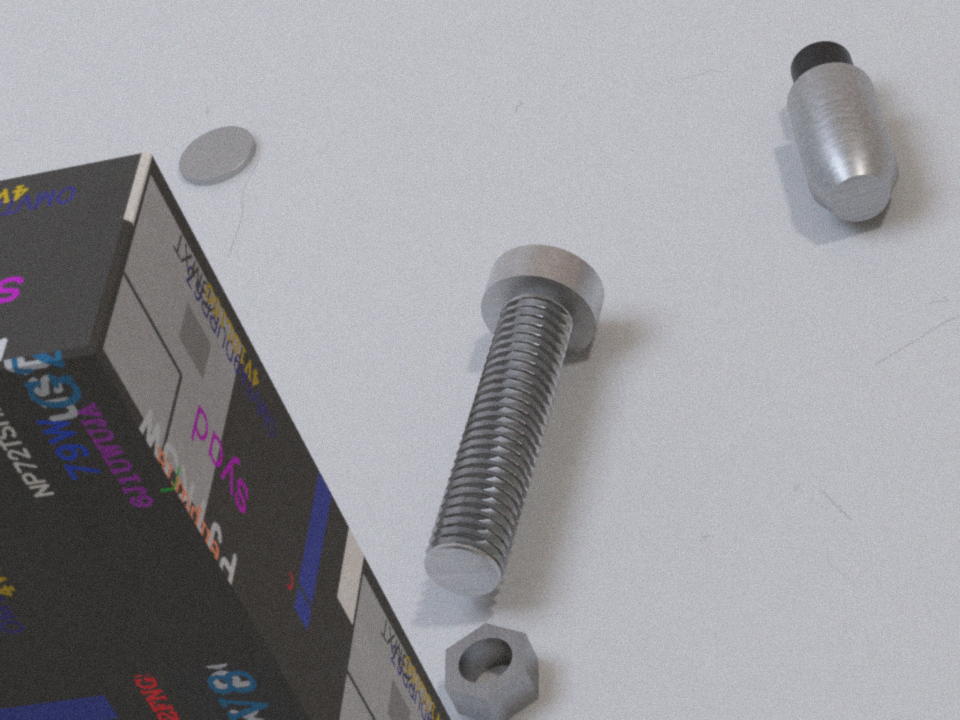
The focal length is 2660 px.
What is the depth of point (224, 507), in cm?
35.8
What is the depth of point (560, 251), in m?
0.555
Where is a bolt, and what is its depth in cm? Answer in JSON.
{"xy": [510, 409], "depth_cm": 53.2}
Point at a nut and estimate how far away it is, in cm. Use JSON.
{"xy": [487, 656], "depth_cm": 50.9}
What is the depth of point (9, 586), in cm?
36.1
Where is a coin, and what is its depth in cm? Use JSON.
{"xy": [217, 155], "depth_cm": 65.4}
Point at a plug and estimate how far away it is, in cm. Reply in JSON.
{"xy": [840, 133], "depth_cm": 55.9}
